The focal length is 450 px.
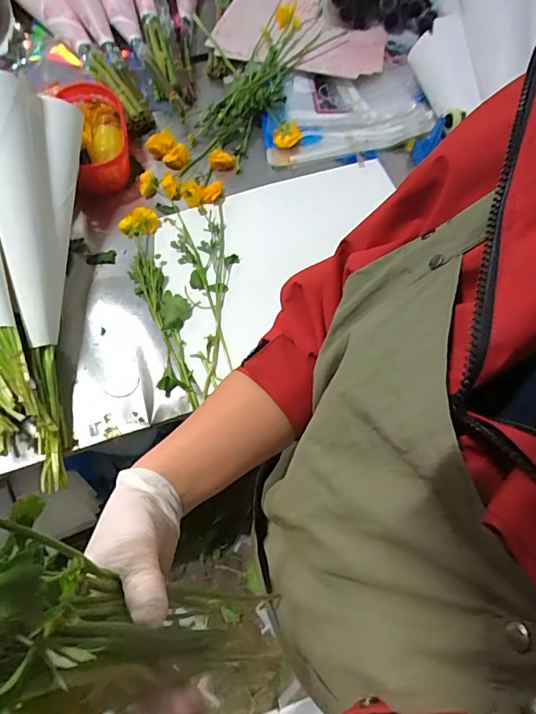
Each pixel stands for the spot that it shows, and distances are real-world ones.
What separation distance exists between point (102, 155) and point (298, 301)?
0.644 meters

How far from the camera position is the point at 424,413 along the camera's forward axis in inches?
7.81

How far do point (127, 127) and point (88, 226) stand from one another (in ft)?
0.763

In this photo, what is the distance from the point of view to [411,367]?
0.708ft

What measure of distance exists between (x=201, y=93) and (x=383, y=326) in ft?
3.163

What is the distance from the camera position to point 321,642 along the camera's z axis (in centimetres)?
28.0

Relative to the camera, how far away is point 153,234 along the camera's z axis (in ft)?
2.839

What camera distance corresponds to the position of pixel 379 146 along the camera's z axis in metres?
0.952

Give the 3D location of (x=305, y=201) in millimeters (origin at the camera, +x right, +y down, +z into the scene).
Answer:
(78, -326, 950)

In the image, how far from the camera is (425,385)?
204 mm

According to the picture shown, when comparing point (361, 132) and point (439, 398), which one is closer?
point (439, 398)

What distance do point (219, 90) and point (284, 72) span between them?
15.0cm

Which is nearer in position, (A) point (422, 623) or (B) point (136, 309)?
(A) point (422, 623)

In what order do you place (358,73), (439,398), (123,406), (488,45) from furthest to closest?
(358,73) > (488,45) > (123,406) > (439,398)

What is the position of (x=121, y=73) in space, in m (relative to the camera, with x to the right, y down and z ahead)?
(-0.317, -0.611, 0.980)

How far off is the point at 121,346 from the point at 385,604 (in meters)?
0.644

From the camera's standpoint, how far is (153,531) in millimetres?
304

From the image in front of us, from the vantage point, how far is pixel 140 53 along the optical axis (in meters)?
1.015

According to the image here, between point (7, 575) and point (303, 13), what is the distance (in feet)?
4.188

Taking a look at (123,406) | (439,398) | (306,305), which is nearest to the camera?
(439,398)

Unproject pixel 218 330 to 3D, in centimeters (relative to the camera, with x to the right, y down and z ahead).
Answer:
(-8.4, -4.4, 77.4)

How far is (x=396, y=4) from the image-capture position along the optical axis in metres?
1.033
